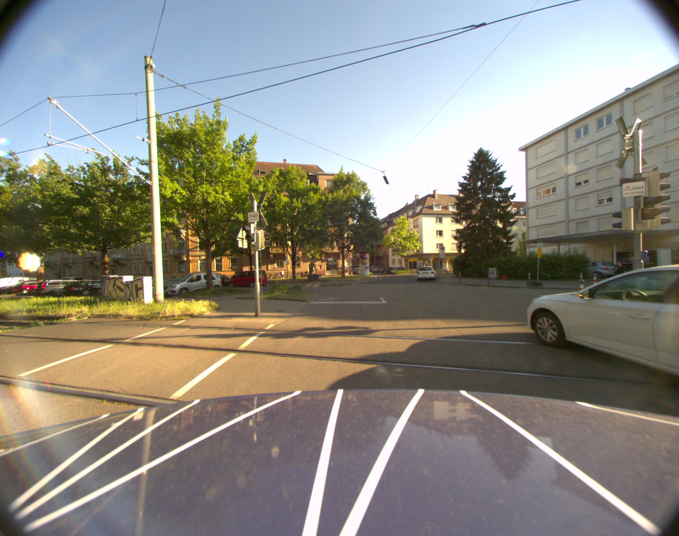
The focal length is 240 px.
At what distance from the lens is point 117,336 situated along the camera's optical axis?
6.42 metres

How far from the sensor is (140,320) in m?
8.11

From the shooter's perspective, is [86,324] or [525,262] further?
[525,262]

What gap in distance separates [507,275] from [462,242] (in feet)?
20.9

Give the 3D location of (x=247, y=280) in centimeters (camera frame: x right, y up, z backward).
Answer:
(-1076, -116, -2747)

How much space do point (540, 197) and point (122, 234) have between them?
164ft

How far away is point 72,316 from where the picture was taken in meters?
9.10

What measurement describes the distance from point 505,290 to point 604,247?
2426 cm

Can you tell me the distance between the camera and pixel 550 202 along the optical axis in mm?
33014

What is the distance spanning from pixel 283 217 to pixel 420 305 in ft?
69.9

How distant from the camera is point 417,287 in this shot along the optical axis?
59.4 ft

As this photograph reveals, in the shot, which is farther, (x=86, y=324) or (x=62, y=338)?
(x=86, y=324)

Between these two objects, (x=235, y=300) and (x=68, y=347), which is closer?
(x=68, y=347)

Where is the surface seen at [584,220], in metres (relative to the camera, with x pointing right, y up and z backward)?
(30.04, 6.14, -29.36)

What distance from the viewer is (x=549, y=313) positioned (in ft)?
13.6

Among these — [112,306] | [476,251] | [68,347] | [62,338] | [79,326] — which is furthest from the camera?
[476,251]

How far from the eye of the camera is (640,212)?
24759 millimetres

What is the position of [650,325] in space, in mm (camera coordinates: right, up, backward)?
(3615, -635, -2784)

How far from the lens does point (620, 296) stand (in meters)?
3.22

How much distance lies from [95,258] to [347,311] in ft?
209

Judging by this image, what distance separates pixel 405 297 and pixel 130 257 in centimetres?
5462

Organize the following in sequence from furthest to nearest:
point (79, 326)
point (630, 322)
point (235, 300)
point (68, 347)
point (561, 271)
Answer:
point (561, 271)
point (235, 300)
point (79, 326)
point (68, 347)
point (630, 322)

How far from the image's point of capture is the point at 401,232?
4702cm
